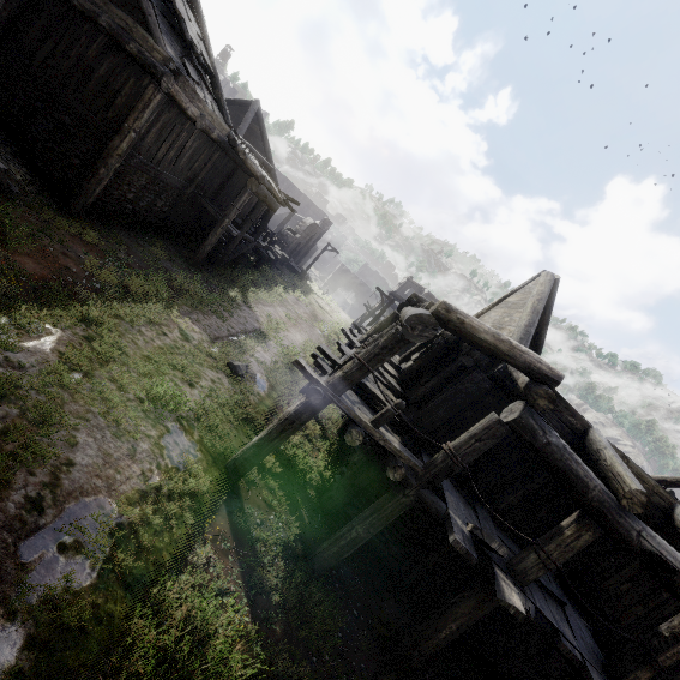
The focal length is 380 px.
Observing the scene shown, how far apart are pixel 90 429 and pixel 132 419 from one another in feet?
2.70

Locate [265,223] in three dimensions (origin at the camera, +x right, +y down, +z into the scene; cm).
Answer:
(-409, -640, 2078)

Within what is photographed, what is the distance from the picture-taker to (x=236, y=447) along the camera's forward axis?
8.46 meters

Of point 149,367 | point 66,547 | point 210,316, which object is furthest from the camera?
point 210,316

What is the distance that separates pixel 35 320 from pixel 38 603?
496 cm

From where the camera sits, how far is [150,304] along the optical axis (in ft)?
34.2

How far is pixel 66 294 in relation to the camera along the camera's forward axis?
784 cm

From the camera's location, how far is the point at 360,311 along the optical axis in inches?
2346

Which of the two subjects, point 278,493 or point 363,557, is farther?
point 363,557

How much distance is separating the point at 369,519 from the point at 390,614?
288cm

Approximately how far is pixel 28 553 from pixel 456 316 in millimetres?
6727

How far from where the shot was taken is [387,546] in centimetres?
936

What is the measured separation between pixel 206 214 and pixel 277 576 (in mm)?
16931

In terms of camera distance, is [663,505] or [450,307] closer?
[450,307]

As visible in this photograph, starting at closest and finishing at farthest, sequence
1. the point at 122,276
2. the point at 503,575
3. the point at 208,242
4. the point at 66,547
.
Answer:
1. the point at 66,547
2. the point at 503,575
3. the point at 122,276
4. the point at 208,242

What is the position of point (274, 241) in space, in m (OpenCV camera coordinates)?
(-4.48, -6.68, 25.70)

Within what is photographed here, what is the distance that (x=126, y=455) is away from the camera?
586 centimetres

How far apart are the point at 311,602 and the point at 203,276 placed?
13511 mm

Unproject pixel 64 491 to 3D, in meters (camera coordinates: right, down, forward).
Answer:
(-3.45, 1.89, 4.68)

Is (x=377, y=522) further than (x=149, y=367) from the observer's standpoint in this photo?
No

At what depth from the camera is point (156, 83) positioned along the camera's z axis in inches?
430

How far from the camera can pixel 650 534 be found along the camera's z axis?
6687 mm

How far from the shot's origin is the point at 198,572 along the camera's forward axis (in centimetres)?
515
